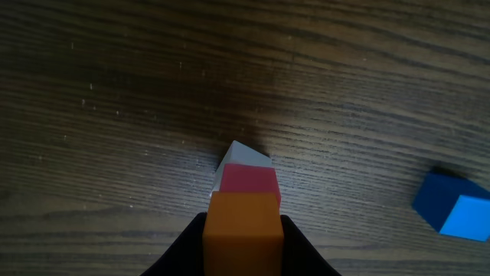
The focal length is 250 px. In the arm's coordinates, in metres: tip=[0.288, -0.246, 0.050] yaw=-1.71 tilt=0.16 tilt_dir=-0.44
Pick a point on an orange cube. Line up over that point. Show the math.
Orange cube: at (243, 218)
Where the gripper would land: (240, 230)
Gap right in the image ≈ 0.001 m
Gap up in the image ≈ 0.011 m
Image right, in the arm's axes = (cos(yaw), sin(yaw)) = (cos(-1.71), sin(-1.71)) = (-0.139, -0.990)
Image up, in the arm's axes = (-sin(yaw), cos(yaw)) = (0.990, -0.139)
Move = gap right * image right + gap up * image up = 0.001 * (-0.139, -0.990) + 0.011 * (0.990, -0.139) = (0.011, -0.003) m
Target = tip + move = (0.288, -0.246) + (0.011, -0.003) = (0.299, -0.249) m
Distance to move = sqrt(0.011^2 + (-0.003)^2) = 0.011 m
Lined up to begin with (within 0.02 m)? 0.011 < 0.02, so yes
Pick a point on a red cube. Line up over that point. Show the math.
Red cube: at (247, 184)
Where the gripper would land: (240, 230)
Gap right in the image ≈ 0.004 m
Gap up in the image ≈ 0.010 m
Image right, in the arm's axes = (cos(yaw), sin(yaw)) = (cos(-1.71), sin(-1.71)) = (-0.139, -0.990)
Image up, in the arm's axes = (-sin(yaw), cos(yaw)) = (0.990, -0.139)
Move = gap right * image right + gap up * image up = 0.004 * (-0.139, -0.990) + 0.010 * (0.990, -0.139) = (0.009, -0.005) m
Target = tip + move = (0.288, -0.246) + (0.009, -0.005) = (0.297, -0.251) m
Distance to move = sqrt(0.009^2 + (-0.005)^2) = 0.010 m
Lined up to begin with (within 0.02 m)? 0.010 < 0.02, so yes
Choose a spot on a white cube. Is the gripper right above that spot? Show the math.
White cube: at (246, 156)
Where the gripper would land: (240, 230)
Gap right in the image ≈ 0.003 m
Gap up in the image ≈ 0.012 m
Image right, in the arm's axes = (cos(yaw), sin(yaw)) = (cos(-1.71), sin(-1.71)) = (-0.139, -0.990)
Image up, in the arm's axes = (-sin(yaw), cos(yaw)) = (0.990, -0.139)
Move = gap right * image right + gap up * image up = 0.003 * (-0.139, -0.990) + 0.012 * (0.990, -0.139) = (0.011, -0.005) m
Target = tip + move = (0.288, -0.246) + (0.011, -0.005) = (0.299, -0.251) m
Distance to move = sqrt(0.011^2 + (-0.005)^2) = 0.012 m
Lined up (within 0.02 m)? 0.012 < 0.02, so yes
